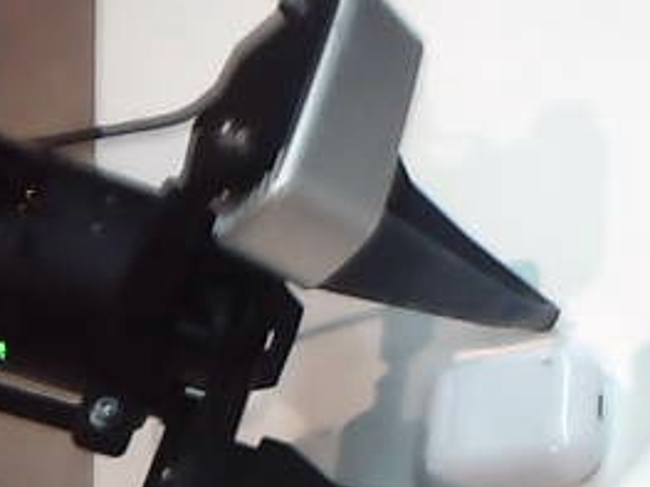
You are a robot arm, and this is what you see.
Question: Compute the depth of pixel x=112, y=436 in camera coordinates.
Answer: 271 mm

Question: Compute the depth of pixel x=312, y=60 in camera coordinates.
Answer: 217 mm

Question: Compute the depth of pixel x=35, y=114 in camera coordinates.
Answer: 2388 mm

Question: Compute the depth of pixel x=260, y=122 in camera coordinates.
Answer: 212 mm

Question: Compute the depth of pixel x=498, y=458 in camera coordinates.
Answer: 301 mm

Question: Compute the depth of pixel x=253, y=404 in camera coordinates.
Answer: 394 mm

